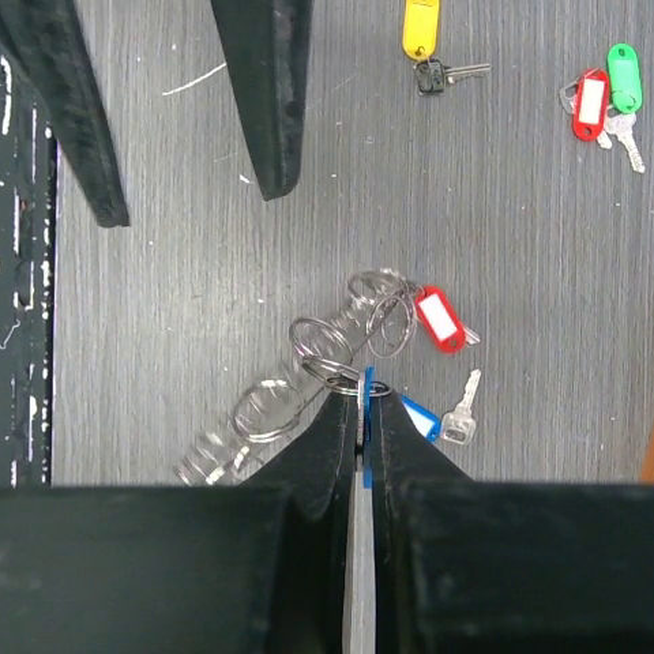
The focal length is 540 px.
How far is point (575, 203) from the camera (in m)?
0.373
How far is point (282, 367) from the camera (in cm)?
35.2
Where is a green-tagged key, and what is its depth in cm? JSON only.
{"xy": [627, 96], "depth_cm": 36.9}
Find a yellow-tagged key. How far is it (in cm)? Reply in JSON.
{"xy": [417, 21], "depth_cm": 35.0}
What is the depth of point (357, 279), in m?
0.356
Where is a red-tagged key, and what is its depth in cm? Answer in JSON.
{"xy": [593, 89], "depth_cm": 36.6}
